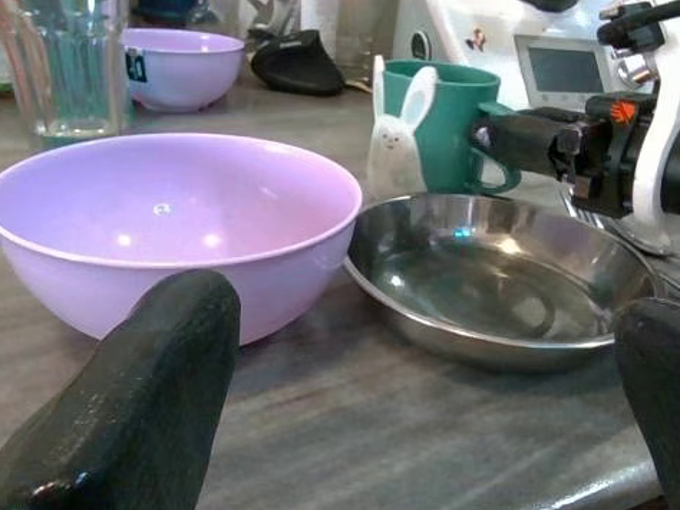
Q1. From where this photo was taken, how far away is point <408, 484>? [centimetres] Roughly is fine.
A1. Close to 19 centimetres.

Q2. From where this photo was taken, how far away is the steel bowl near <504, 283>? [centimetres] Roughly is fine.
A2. Close to 31 centimetres.

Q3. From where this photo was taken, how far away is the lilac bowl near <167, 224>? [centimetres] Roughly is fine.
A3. Close to 29 centimetres.

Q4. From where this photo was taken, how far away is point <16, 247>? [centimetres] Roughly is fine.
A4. Close to 19 centimetres.

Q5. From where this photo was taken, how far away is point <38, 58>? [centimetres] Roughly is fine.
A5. Close to 38 centimetres.

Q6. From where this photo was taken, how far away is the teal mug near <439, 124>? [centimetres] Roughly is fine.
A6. Close to 34 centimetres.

